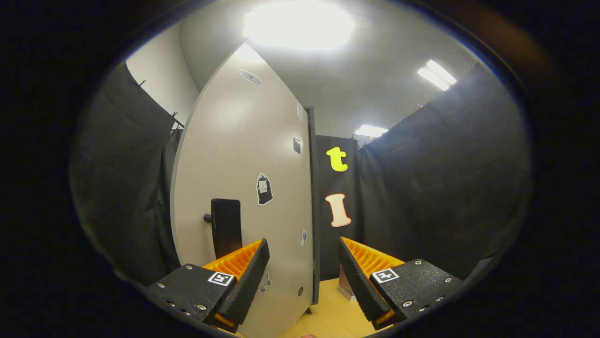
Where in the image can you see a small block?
(346, 285)

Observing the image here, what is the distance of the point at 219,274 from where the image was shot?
62 millimetres

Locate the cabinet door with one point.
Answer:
[244,178]

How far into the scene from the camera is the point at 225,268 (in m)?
0.076
